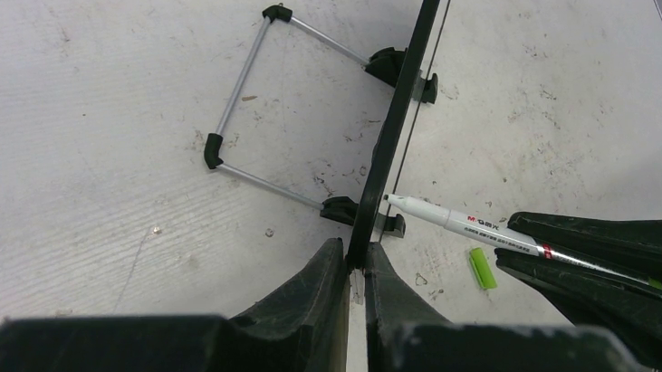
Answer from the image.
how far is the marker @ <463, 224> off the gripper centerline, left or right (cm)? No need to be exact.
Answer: Right 5 centimeters
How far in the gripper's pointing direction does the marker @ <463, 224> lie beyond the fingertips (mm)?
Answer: 25 millimeters
